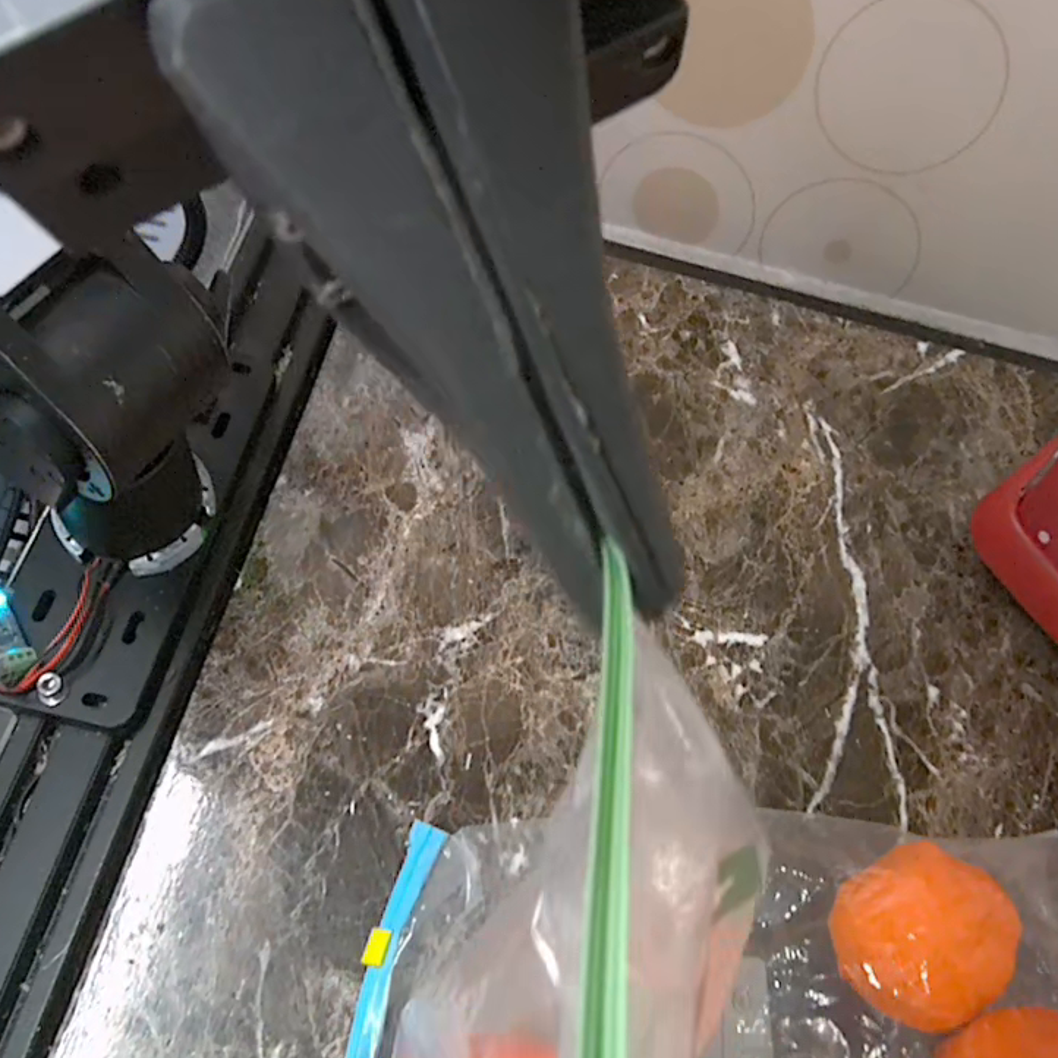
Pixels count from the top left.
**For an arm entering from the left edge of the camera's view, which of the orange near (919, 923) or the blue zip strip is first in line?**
The blue zip strip

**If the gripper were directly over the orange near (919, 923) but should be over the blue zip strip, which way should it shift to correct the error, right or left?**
Left

